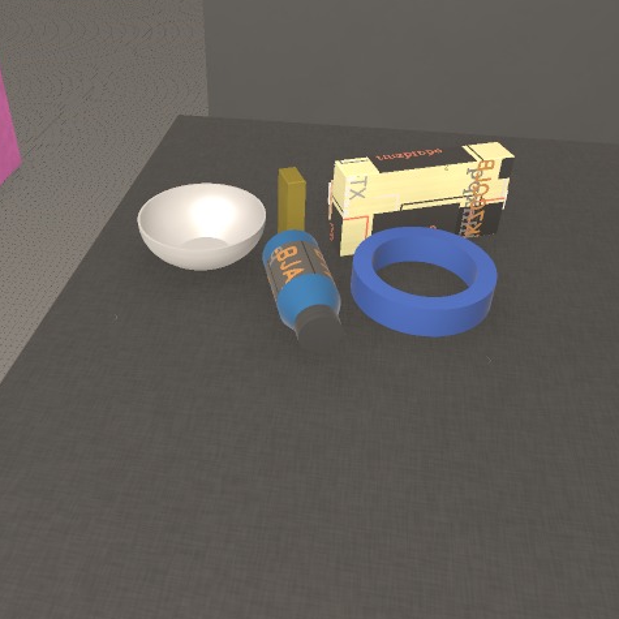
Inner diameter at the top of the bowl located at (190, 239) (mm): 96 millimeters
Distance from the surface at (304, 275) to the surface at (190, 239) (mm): 141 millimeters
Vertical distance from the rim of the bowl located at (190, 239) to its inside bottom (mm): 36 millimeters
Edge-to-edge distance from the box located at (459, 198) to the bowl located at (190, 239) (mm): 56 millimeters
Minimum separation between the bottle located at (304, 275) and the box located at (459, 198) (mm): 30 millimeters
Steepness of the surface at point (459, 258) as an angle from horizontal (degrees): 89 degrees
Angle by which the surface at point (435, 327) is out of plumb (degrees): 0 degrees
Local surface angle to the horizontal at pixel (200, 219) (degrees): 41 degrees
